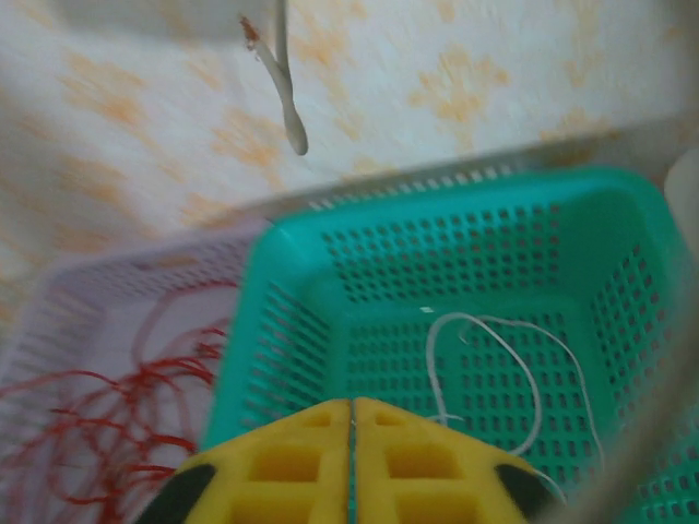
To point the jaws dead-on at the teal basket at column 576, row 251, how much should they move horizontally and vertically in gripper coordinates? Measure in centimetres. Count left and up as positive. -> -15.2, -5.1
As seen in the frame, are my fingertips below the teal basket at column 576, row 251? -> yes
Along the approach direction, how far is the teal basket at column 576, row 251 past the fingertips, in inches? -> 7.7
